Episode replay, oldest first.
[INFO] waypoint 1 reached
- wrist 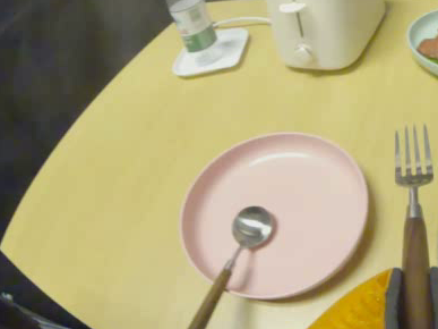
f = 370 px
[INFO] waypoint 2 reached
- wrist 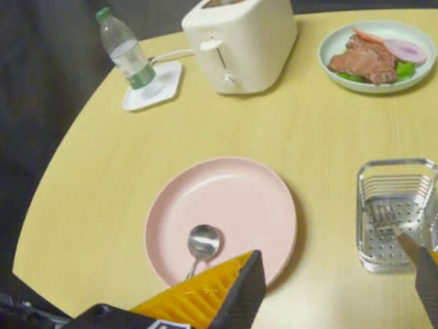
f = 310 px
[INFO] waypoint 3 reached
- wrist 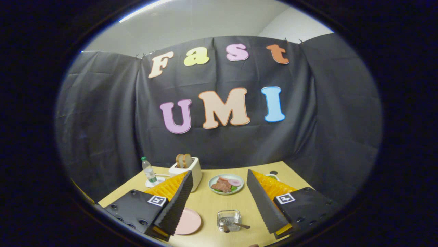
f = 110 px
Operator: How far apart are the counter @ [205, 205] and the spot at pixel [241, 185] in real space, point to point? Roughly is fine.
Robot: The direct distance between the counter @ [205, 205] and the spot at pixel [241, 185] works out to 24 cm.
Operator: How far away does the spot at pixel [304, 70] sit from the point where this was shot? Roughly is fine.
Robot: The camera depth at the spot at pixel [304, 70] is 67 cm.
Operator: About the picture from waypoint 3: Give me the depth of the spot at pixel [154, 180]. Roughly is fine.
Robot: The depth of the spot at pixel [154, 180] is 54 cm.
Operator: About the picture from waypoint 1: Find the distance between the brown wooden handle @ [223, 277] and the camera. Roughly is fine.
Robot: From the lens, the brown wooden handle @ [223, 277] is about 34 cm away.
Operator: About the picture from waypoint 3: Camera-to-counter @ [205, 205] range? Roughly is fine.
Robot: Relative to the camera, the counter @ [205, 205] sits at a depth of 42 cm.
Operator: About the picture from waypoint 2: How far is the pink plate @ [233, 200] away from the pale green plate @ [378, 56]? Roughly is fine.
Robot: The segment joining the pink plate @ [233, 200] and the pale green plate @ [378, 56] has a length of 33 cm.
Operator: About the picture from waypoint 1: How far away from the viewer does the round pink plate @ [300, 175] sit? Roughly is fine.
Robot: The estimated depth of the round pink plate @ [300, 175] from the camera is 41 cm.
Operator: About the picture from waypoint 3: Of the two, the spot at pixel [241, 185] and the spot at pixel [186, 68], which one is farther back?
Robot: Comparing the spot at pixel [186, 68] and the spot at pixel [241, 185], the more distant object is the spot at pixel [186, 68].
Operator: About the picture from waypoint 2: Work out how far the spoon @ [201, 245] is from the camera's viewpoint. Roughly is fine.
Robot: The estimated depth of the spoon @ [201, 245] from the camera is 38 cm.
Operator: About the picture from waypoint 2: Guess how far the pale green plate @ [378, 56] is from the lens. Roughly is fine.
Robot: Looking through the camera, the pale green plate @ [378, 56] is about 40 cm away.
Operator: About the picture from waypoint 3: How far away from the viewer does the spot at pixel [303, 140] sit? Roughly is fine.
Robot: By my estimate, the spot at pixel [303, 140] is 76 cm from the camera.
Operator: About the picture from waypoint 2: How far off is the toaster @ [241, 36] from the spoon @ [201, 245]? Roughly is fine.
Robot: Measured in 3D, the distance from the spoon @ [201, 245] to the toaster @ [241, 36] is 33 cm.
